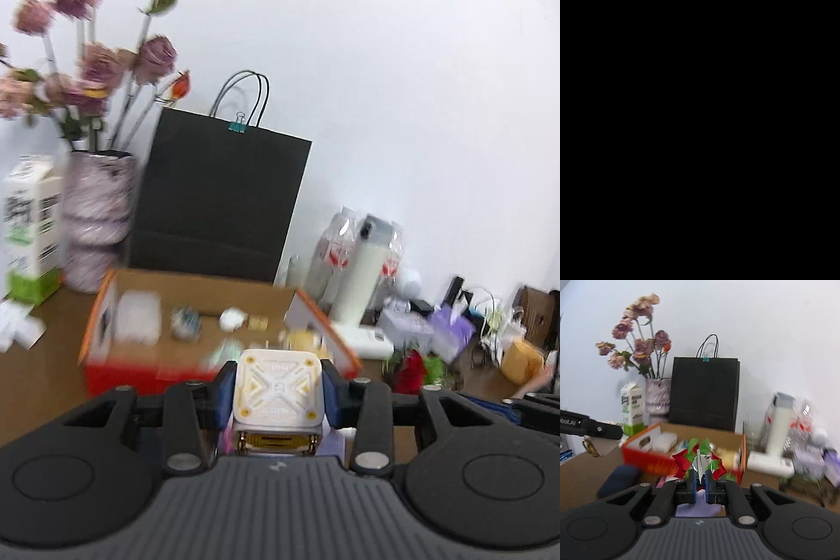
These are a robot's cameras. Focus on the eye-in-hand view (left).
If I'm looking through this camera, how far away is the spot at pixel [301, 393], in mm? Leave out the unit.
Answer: 117
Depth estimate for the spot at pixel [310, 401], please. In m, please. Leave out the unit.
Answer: 0.114
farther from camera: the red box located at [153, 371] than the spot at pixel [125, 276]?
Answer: No
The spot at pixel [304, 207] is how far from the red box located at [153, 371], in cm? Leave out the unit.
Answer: 45.8
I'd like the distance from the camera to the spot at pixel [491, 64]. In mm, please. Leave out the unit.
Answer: 567
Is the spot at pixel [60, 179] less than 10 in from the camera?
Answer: No
